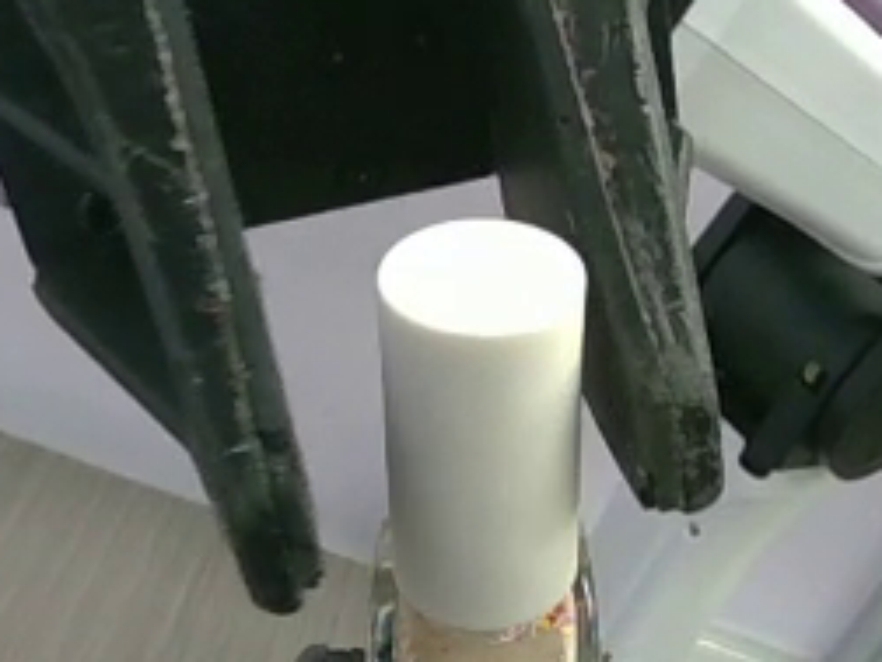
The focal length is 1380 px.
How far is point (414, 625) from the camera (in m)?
0.116
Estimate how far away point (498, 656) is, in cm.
11.7
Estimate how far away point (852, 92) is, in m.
0.374
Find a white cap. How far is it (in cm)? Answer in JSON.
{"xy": [481, 299], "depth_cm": 9.9}
